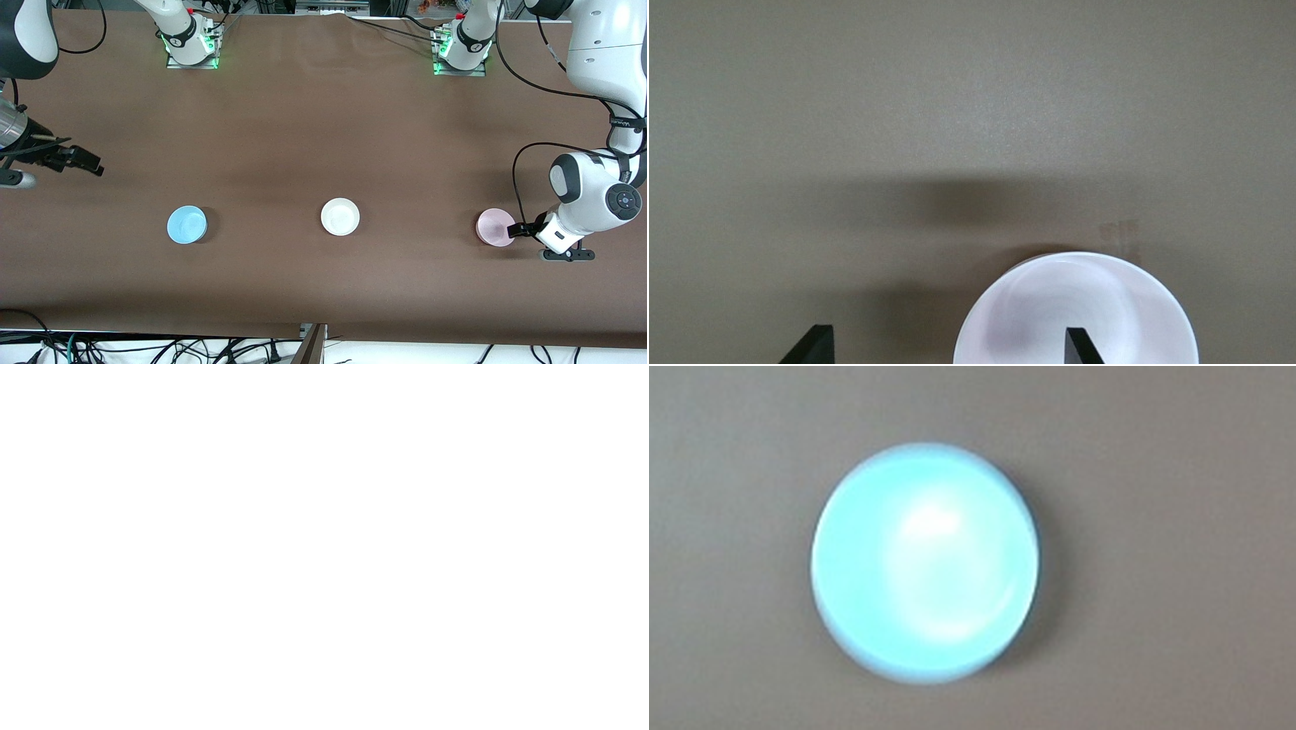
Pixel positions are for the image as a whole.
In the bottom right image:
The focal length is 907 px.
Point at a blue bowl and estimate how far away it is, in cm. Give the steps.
Position in the image: (928, 565)
Opposite edges: (925, 444), (925, 681)
Apparent size = 681 − 444 = 237 px
Real size ≈ 13.0 cm
Depth = focal length × real size / apparent size = 907 × 13.0 / 237 = 49.8 cm
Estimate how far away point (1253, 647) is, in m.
0.51
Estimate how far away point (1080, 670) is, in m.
0.52
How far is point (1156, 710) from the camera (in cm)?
51.7
